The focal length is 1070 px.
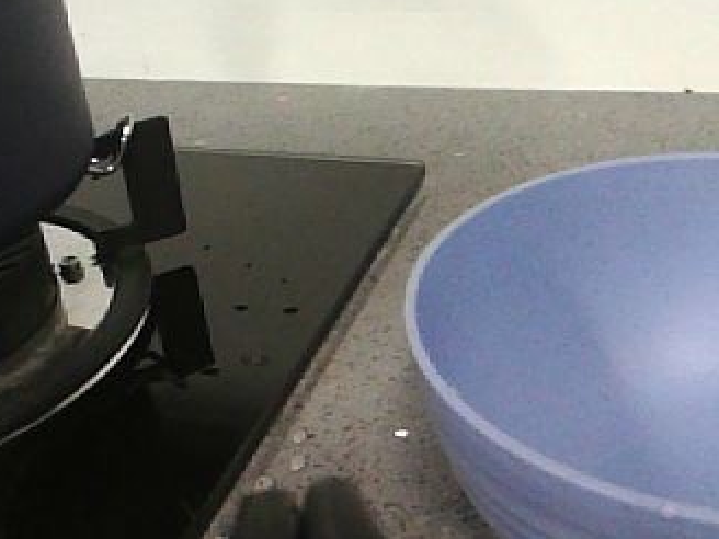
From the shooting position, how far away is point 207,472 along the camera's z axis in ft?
1.026

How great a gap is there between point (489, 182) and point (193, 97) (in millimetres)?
210

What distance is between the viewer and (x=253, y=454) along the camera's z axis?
327 mm

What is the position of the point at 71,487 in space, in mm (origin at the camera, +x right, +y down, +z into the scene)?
(-85, 64, 312)

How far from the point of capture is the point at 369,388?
13.84 inches

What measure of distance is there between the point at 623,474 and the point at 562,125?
26.3 cm

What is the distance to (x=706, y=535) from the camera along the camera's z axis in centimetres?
19.5

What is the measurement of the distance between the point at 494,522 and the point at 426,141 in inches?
12.26

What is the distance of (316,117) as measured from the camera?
1.845 ft

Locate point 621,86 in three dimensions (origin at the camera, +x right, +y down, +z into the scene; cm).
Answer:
(13.3, -9.3, 55.7)

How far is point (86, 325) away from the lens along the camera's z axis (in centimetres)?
37.7

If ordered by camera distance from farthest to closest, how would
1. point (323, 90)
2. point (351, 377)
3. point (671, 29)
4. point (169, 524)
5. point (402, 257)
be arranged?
point (323, 90) > point (671, 29) > point (402, 257) > point (351, 377) > point (169, 524)

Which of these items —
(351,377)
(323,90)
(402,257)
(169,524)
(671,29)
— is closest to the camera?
(169,524)

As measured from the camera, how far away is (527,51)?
562 millimetres

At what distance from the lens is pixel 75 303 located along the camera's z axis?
1.272 ft

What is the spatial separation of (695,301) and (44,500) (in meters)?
0.198

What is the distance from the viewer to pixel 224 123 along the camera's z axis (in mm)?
564

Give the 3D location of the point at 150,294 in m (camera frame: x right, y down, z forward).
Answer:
(-0.077, 0.009, 0.392)

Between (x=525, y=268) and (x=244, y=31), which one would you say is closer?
(x=525, y=268)

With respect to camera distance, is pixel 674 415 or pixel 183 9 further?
pixel 183 9

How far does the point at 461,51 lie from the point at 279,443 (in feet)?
1.001

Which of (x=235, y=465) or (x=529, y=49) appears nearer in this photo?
(x=235, y=465)
